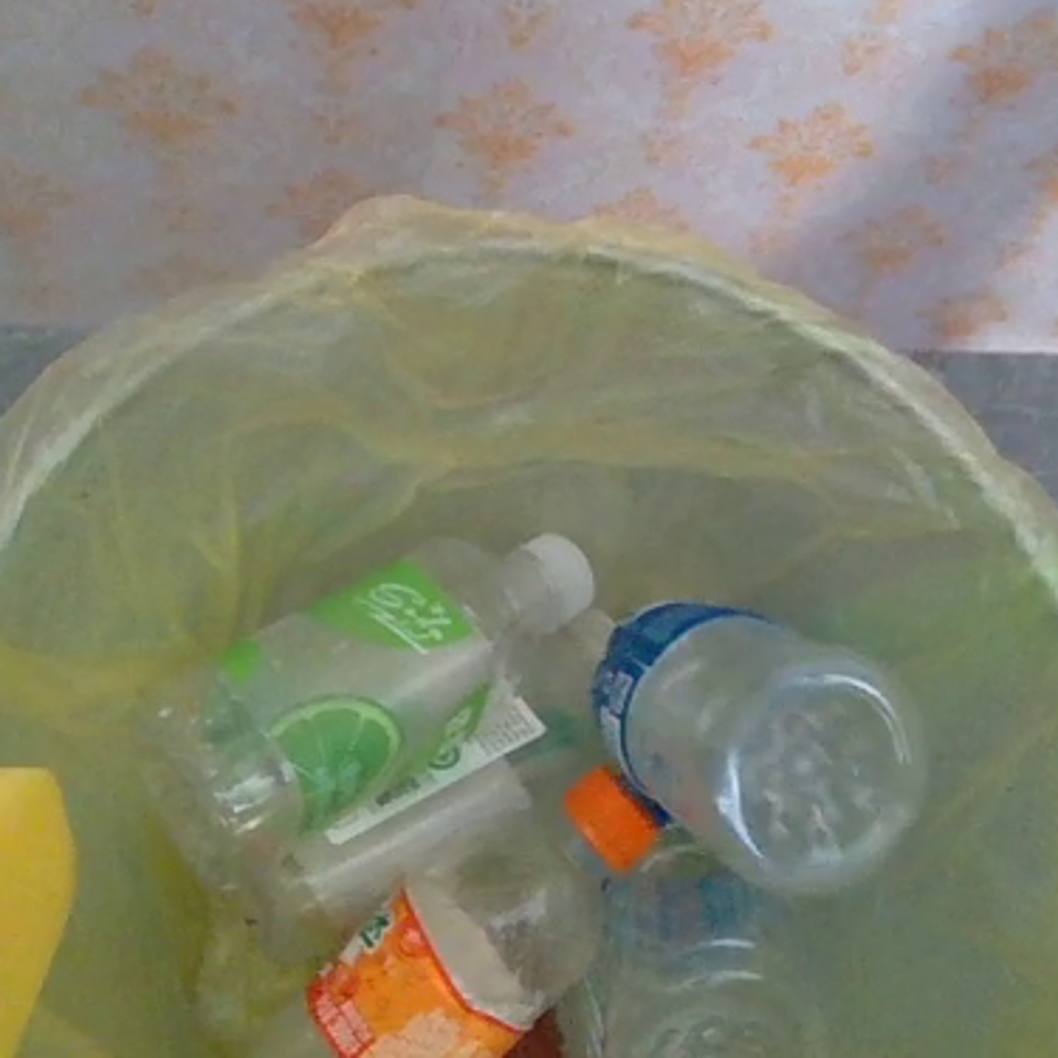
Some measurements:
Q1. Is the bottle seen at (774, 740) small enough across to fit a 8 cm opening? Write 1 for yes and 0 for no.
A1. 1

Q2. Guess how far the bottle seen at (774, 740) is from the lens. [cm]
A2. 28.0 cm

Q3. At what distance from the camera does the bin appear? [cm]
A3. 32.6 cm

